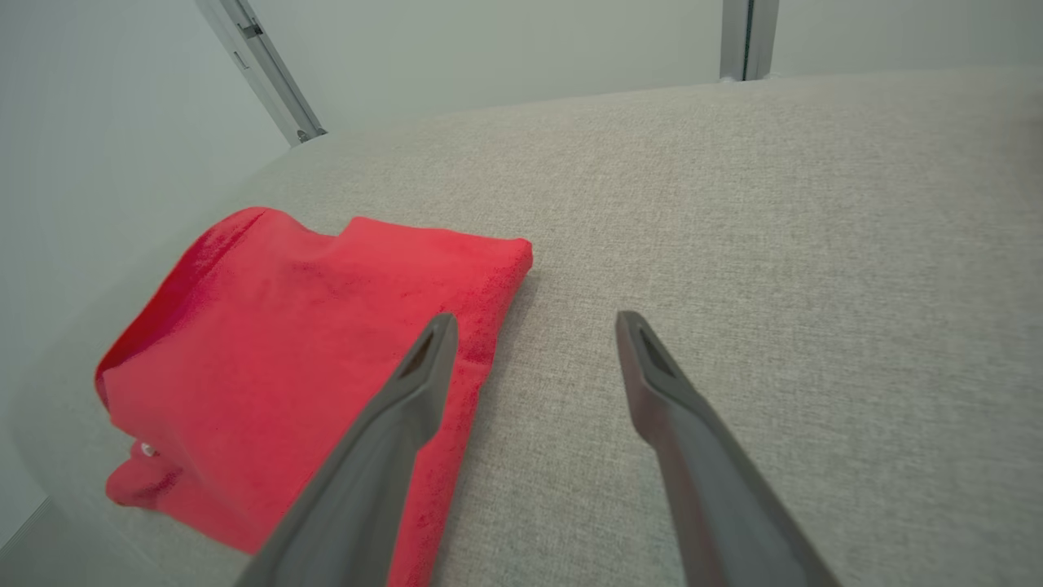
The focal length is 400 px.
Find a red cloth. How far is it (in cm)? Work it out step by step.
Position in the image: (270, 337)
Endpoints: (239, 548), (341, 234)
Size in pixels = sqrt((341 - 239)^2 + (548 - 234)^2) = 330 px
Actual size ≈ 15.6 cm
Depth = focal length * actual size / size in pixels = 400 * 15.6 / 330 = 18.9 cm
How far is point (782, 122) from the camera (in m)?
0.27
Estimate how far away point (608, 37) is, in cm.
68.5
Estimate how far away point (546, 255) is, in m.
0.23
